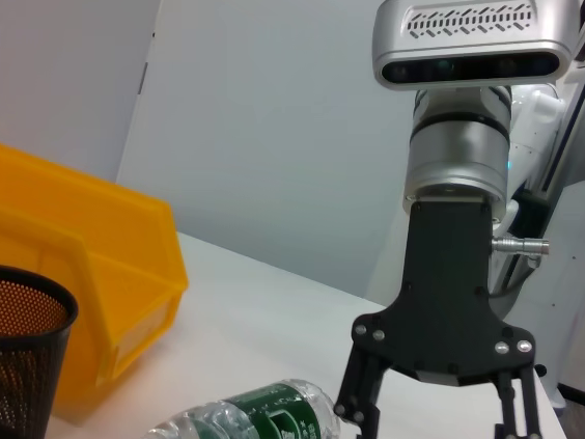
Operator: I need to know: is the spot at (569, 372) over 650 centimetres from the camera? Yes or no?
Robot: No.
Operator: Any idea how far the spot at (165, 312) is from the spot at (569, 372)? Round it. Tell me briefly.
Robot: About 280 centimetres.
Operator: Camera-to-spot at (260, 121) range? Round it. Tell me briefly.
Robot: 87 centimetres, roughly.
Operator: Using depth, how far is the spot at (352, 155) from the spot at (108, 78)? Round it. Tell me briefly.
Robot: 34 centimetres or so.
Operator: What is the depth value of the spot at (352, 155)? Round it. Tell me briefly.
Robot: Roughly 88 centimetres.
Operator: More than 200 centimetres between the camera and the spot at (397, 152)? Yes or no?
Robot: No.
Operator: From where this photo was taken, how far away is the spot at (302, 88)? Round it. Tell me briefly.
Robot: 86 centimetres.
Operator: From where this photo was taken, how far away is the spot at (165, 312)? Round it. Answer in a sentence.
Robot: It's about 49 centimetres away.
